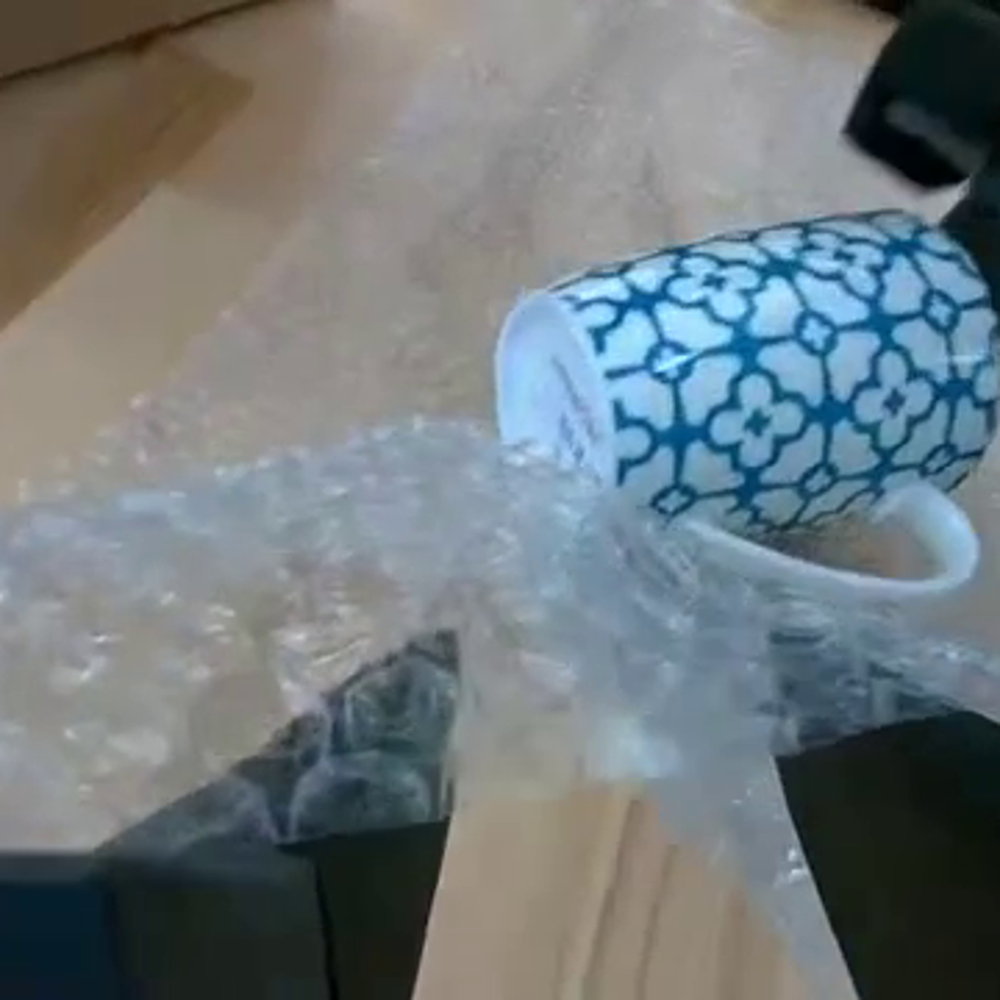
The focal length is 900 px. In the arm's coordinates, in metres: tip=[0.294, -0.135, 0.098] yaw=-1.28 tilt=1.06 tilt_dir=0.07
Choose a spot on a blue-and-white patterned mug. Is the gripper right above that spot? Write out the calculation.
Blue-and-white patterned mug: at (756, 370)
Going straight down, the gripper lands at: (408, 892)
Offset right in the image ≈ 0.058 m
Offset up in the image ≈ 0.106 m
Image right, in the arm's axes = (cos(yaw), sin(yaw)) = (cos(-1.28), sin(-1.28)) = (0.287, -0.958)
Image up, in the arm's axes = (-sin(yaw), cos(yaw)) = (0.958, 0.287)
Move = offset right · image right + offset up · image up = 0.058 · (0.287, -0.958) + 0.106 · (0.958, 0.287) = (0.118, -0.025) m
Target = tip + move = (0.294, -0.135) + (0.118, -0.025) = (0.412, -0.160) m
Length of the move = √(0.118² + (-0.025)²) = 0.121 m
Lined up (within 0.02 m)? 0.121 ≥ 0.02, so no
